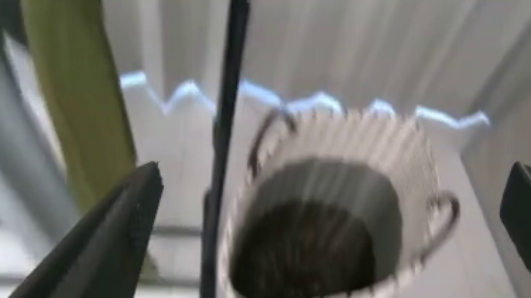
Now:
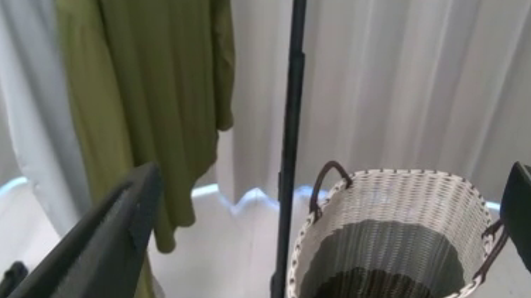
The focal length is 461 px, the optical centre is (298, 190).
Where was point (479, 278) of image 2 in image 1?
[420, 266]
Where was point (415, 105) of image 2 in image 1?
[378, 10]
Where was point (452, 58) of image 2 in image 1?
out of view
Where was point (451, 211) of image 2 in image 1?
[398, 156]
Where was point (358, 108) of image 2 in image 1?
[312, 6]
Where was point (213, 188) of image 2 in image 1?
[140, 77]
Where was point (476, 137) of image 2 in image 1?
[437, 50]
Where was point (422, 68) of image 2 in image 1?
out of view
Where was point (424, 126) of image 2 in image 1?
[384, 34]
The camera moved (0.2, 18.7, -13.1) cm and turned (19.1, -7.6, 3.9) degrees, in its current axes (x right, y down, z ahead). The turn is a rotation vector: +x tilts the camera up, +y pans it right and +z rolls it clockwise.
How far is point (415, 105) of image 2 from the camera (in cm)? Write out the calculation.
In image 1: (378, 10)
Lens distortion: small
Without the rotation = (378, 10) rotated by (-19.1, 7.6, -3.9) degrees = (428, 163)
Shift in y = 163 − 105 = 58 px
Pixels from centre = 163 − 190 = -27 px
Depth = (focal length × move down − pixels from centre × move ahead) / shift = (461 × 18.7 − (-27) × (-13.1)) / 58 = (8620.7 − 353.7) / 58 = 8267 / 58 = 142.5 cm
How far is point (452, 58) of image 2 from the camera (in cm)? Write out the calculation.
In image 1: out of view, so can't triangulate
Depth by eye ≈ 135.2 cm
